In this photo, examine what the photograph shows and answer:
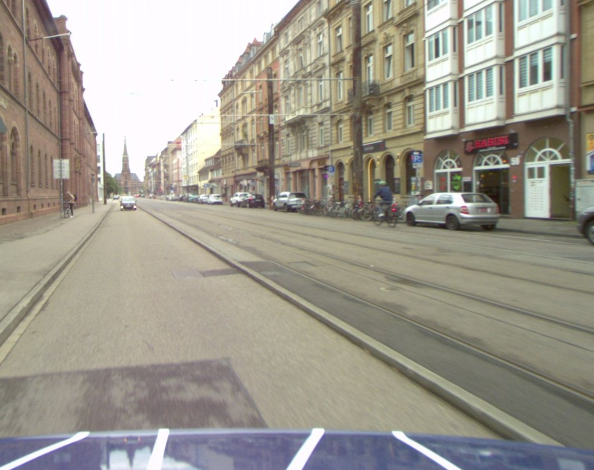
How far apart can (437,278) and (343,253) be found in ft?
11.1

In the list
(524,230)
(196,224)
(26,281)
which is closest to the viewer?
(26,281)

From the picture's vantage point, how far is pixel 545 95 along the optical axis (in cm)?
2117

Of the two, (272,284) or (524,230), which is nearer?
(272,284)

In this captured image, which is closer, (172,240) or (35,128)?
(172,240)

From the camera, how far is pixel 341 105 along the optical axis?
37.7 meters

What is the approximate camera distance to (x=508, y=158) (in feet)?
81.4

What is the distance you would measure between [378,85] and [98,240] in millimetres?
22881

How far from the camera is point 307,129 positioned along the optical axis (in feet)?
143

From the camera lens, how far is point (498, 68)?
23.1 m

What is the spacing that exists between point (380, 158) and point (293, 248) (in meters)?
21.1

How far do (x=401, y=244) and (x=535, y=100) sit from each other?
11236 mm

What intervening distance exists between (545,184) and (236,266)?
1669 centimetres

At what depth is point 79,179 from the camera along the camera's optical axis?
163 ft

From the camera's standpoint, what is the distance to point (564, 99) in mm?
20747

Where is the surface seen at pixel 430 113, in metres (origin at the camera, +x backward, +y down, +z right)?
(-27.35, -6.65, 6.63)

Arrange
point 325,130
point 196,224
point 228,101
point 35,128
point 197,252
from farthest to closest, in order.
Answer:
point 228,101
point 325,130
point 35,128
point 196,224
point 197,252

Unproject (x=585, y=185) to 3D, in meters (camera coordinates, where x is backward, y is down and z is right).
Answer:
(-19.99, -1.91, 9.72)

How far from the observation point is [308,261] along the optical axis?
430 inches

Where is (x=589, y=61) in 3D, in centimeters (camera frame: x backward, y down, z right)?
(-2011, -644, 1008)

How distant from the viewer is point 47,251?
11.7 metres

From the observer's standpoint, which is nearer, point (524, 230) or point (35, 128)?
point (524, 230)

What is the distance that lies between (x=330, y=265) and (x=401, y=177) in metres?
21.8
